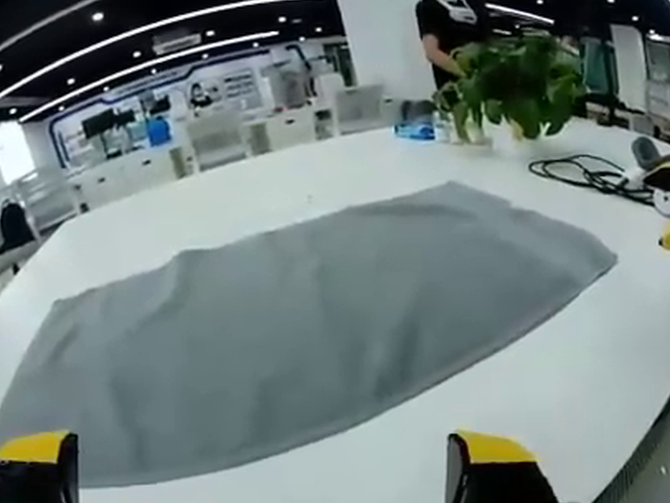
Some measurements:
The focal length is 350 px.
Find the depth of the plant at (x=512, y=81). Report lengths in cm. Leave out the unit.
63.6
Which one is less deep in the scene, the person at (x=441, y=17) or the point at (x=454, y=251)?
point at (x=454, y=251)
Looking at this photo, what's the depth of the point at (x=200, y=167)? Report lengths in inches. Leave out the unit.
105.8
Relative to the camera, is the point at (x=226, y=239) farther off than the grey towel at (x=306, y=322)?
Yes
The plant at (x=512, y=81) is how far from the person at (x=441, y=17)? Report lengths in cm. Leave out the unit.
139.9
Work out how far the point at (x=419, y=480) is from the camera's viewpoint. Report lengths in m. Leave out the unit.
0.167
